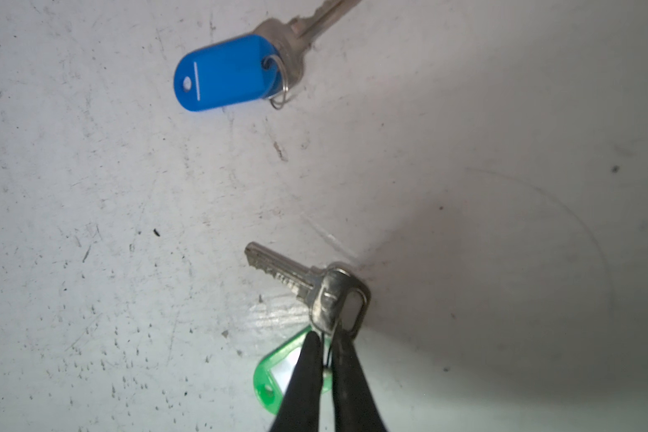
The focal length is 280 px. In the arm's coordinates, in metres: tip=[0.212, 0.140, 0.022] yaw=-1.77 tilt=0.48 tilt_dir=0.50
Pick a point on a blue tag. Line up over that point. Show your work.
Blue tag: pixel (227, 72)
Where the gripper would land: (336, 329)
Gap right in the image: about -0.042 m
Gap up in the image: about 0.088 m
Image right, in the arm's axes = (cos(yaw), sin(yaw)) = (cos(-1.77), sin(-1.77)) = (-0.198, -0.980)
Image up, in the arm's axes = (-sin(yaw), cos(yaw)) = (0.980, -0.198)
Move = gap right * image right + gap up * image up = -0.042 * (-0.198, -0.980) + 0.088 * (0.980, -0.198) = (0.095, 0.024) m
New position = tip + move = (0.212, 0.140) + (0.095, 0.024) = (0.307, 0.164) m
Length of the move = sqrt(0.095^2 + 0.024^2) = 0.098 m
Lined up already (within 0.02 m)? 0.098 >= 0.02, so no
